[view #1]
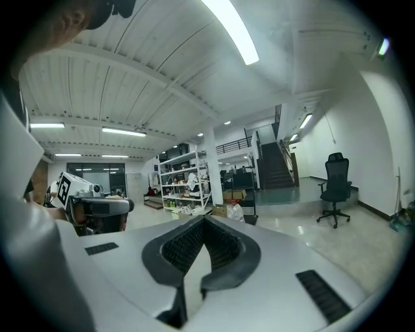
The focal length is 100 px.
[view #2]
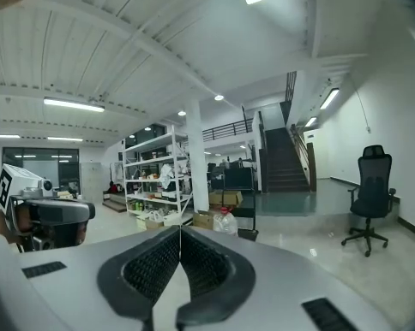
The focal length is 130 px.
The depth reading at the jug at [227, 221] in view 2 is 4.5 ft.
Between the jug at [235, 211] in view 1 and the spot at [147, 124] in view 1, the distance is 10.6 ft.
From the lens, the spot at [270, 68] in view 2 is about 6.2 ft away.
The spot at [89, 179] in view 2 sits 13.8 ft from the camera.
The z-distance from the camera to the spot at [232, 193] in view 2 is 8.8 ft.
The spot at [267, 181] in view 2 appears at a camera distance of 12.6 ft.
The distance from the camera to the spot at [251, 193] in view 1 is 11.4 ft.
